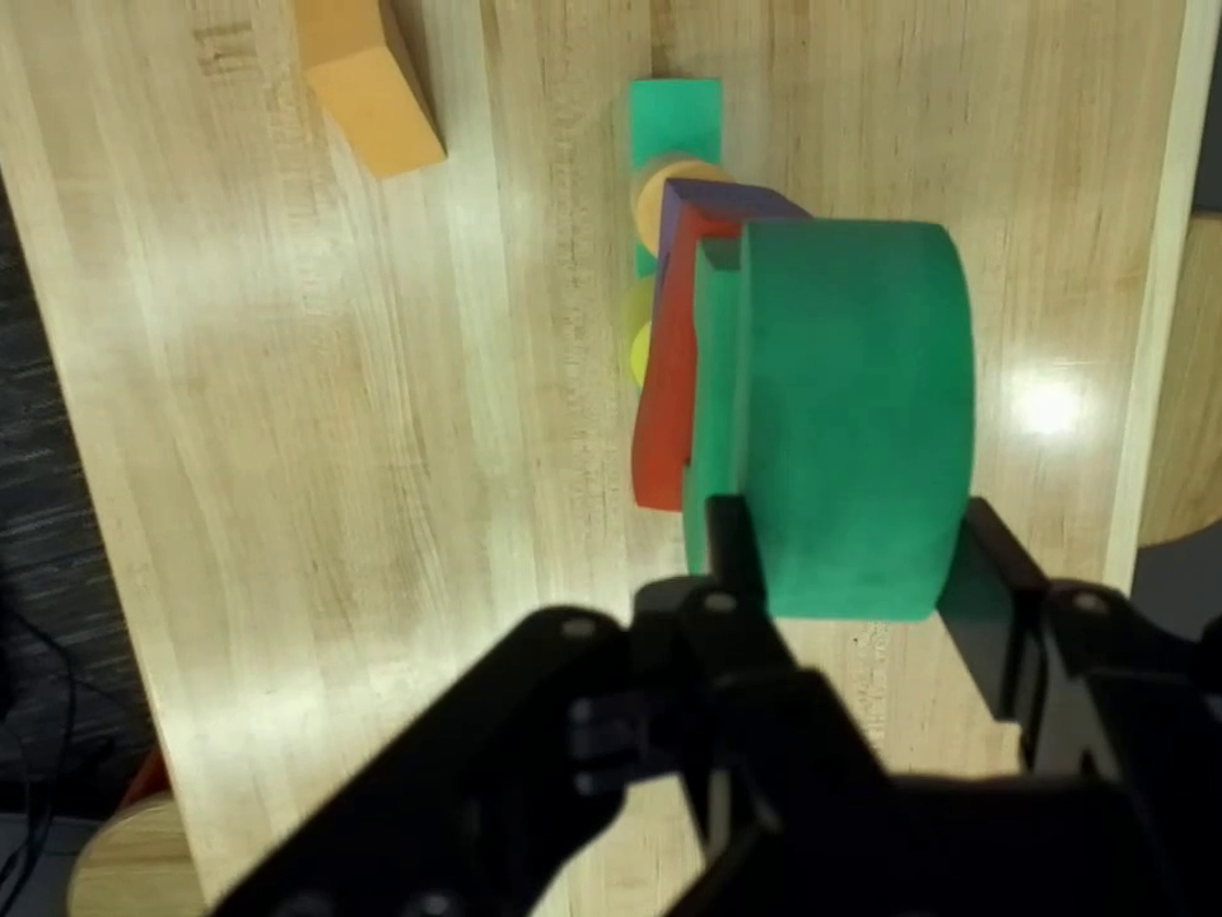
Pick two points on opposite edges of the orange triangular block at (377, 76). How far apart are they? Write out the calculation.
Actual span ≈ 4.5 cm
Edge pixels: (317, 100), (411, 64)
Span in pixels = √((411 − 317)² + (100 − 64)²) = 101 px
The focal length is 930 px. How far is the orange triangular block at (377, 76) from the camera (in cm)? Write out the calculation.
Depth = focal length × actual span / span in pixels = 930 × 4.5 / 101 = 41.4 cm
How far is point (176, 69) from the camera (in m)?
0.447
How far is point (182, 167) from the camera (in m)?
0.463
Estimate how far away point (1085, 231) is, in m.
0.518
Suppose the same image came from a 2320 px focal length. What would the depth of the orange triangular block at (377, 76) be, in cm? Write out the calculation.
Depth = focal length × actual span / span in pixels = 2320 × 4.5 / 101 = 103.4 cm
